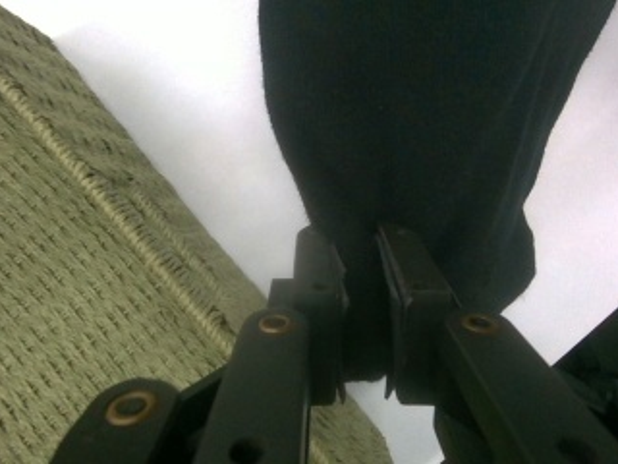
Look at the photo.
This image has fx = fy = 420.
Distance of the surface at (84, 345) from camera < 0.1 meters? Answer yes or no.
No.

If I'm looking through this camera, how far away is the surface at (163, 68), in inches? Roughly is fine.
12 inches.

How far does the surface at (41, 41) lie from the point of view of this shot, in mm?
277 millimeters.

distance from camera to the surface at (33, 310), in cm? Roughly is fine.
29 centimeters.

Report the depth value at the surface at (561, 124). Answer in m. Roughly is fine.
0.31 meters.

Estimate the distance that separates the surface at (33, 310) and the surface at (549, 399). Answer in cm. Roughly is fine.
33 centimeters.

